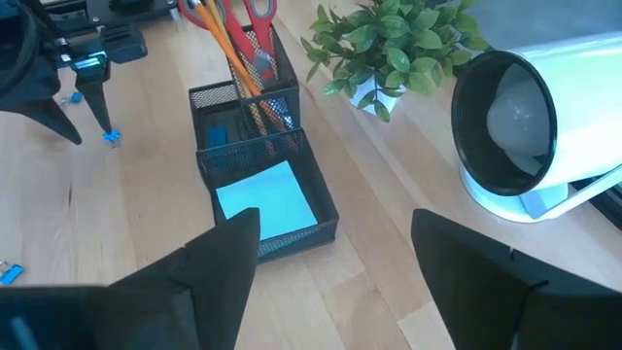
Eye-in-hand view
Operator: How far ahead of the fingertips is the white lamp, measured along the gripper's pointing direction (millimeters)? Reply in plain English.
Robot: Approximately 132 millimeters.
Operator: how to center the jaws on the blue eraser-like block at (x=16, y=270)? left or right, up or down, how much
Use millimeters. Reply in plain English.
Robot: Shift 273 millimeters left and 122 millimeters down.
Operator: Looking at the wrist camera feed, what's the up/down separation between the scissors and the gripper's pointing line (millimeters)? Reply in plain English.
Robot: 55 millimeters up in the wrist view.
Operator: How far is the scissors in front of your fingers, counting only the direction they point (millimeters)? Reply in plain English.
Robot: That'd be 214 millimeters.
Operator: The gripper should point straight at the white lamp. How far must it move in each in-plane direction (millimeters)? Reply in plain English.
Robot: Slide 152 millimeters right and 23 millimeters up.
